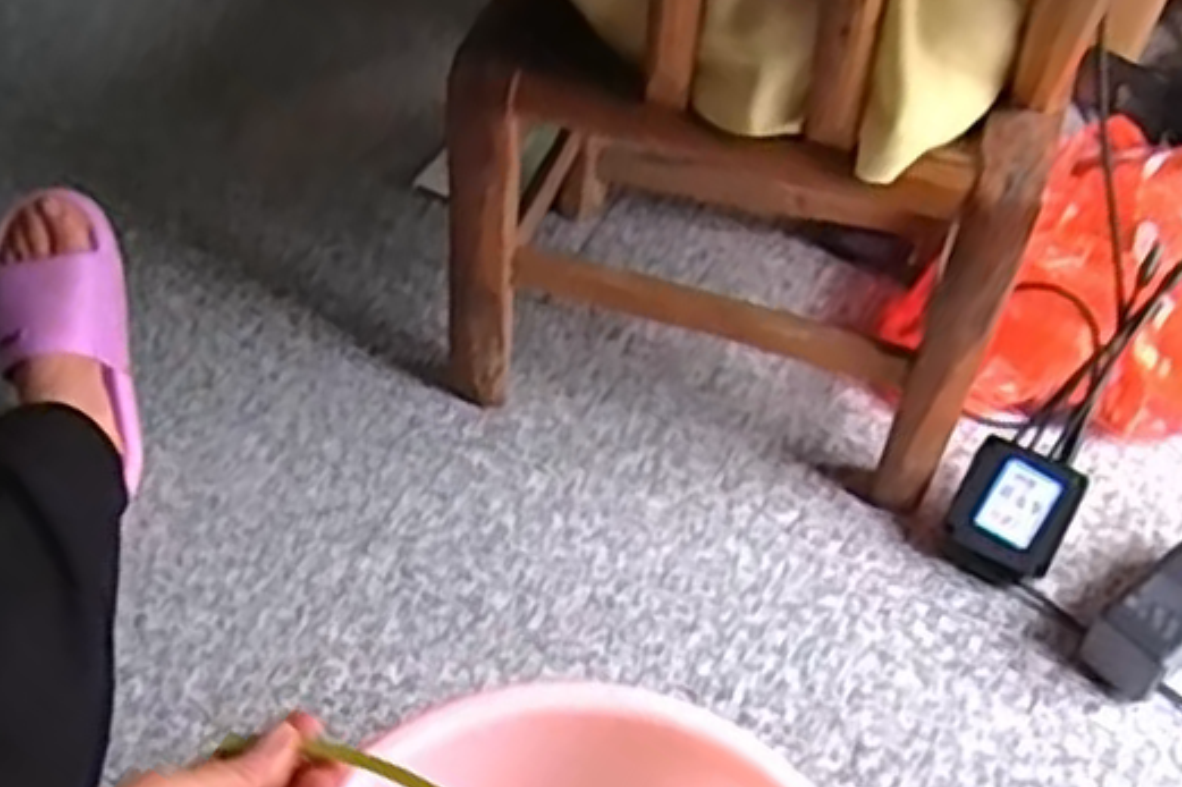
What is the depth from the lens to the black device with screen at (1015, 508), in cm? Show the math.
Edges: (1041, 454), (979, 577)
Actual span across the line of sight ~ 9.5 cm
Span in the image = sqrt((1041 - 979)**2 + (577 - 454)**2) = 138 px
Focal length ~ 1360 px
Distance from the camera = focal length * actual span / span in the image = 1360 * 9.5 / 138 = 93.6 cm
